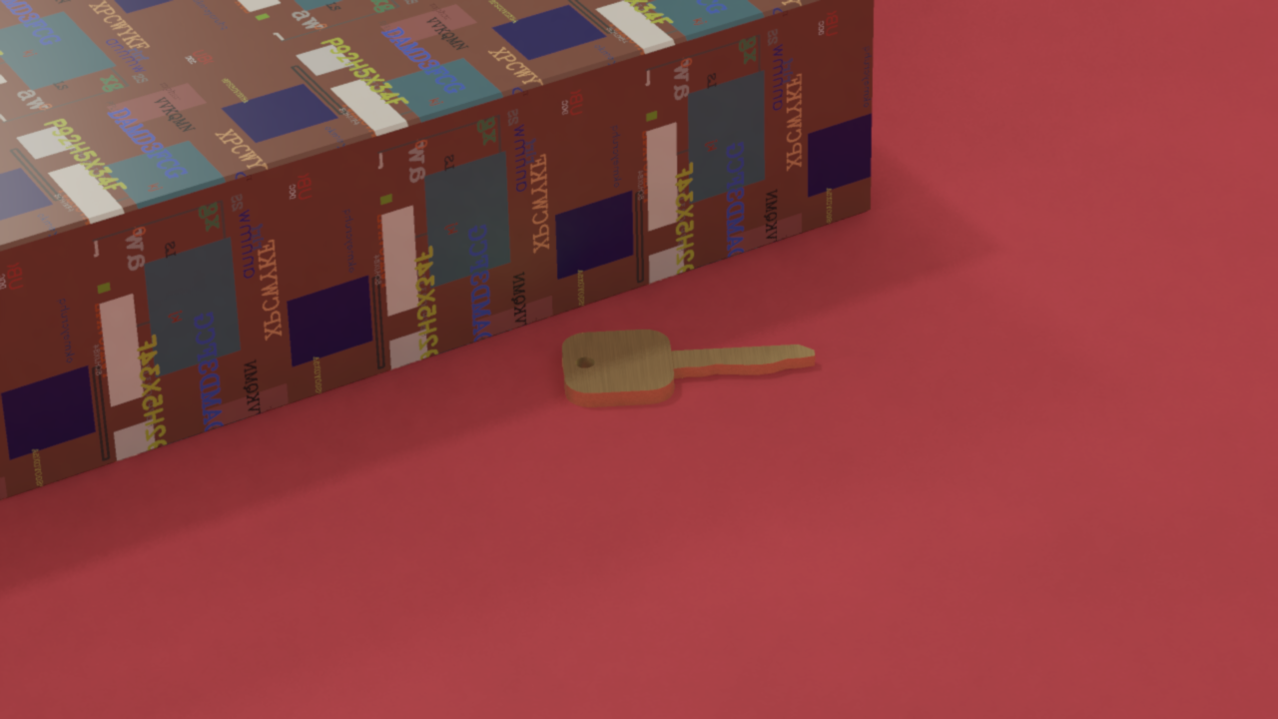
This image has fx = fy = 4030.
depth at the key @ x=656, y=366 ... 82.3cm
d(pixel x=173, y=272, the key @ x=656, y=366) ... 10.3cm
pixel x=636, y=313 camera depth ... 84.6cm
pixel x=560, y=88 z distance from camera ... 81.6cm
